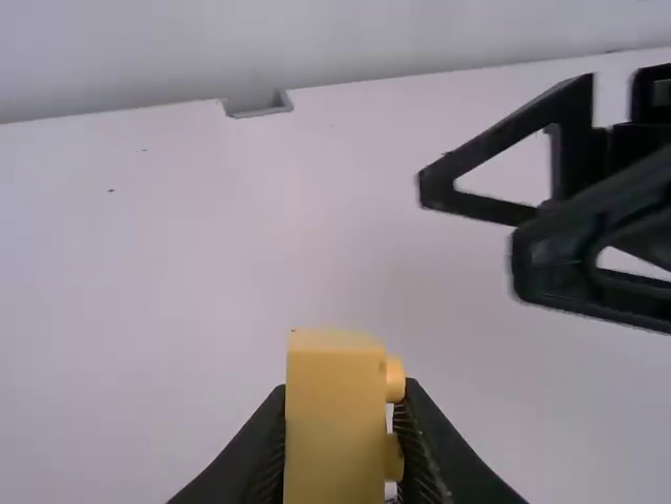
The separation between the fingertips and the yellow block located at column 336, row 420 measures 2.1 cm.
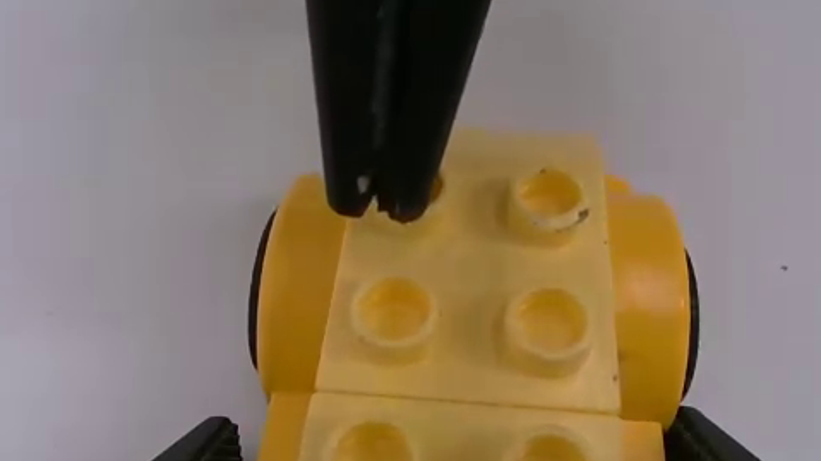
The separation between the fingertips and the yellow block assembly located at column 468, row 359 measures 3.0 cm.
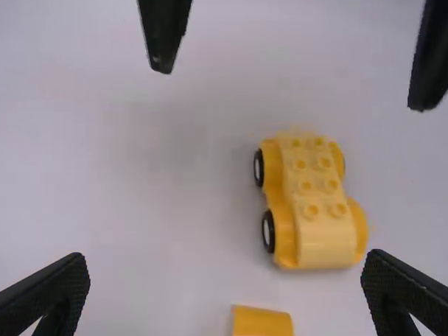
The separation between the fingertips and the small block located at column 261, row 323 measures 7.5 cm.
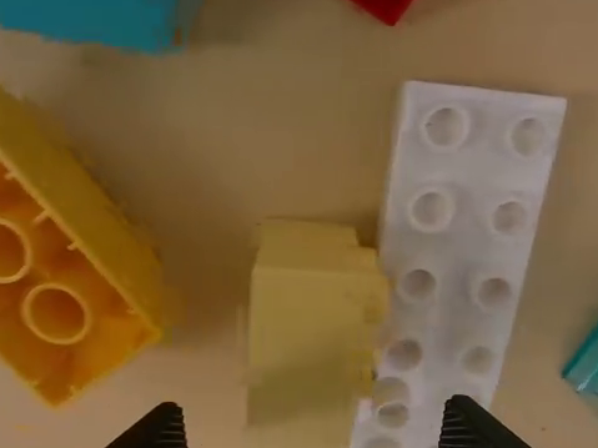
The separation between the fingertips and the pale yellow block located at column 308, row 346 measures 1.8 cm.
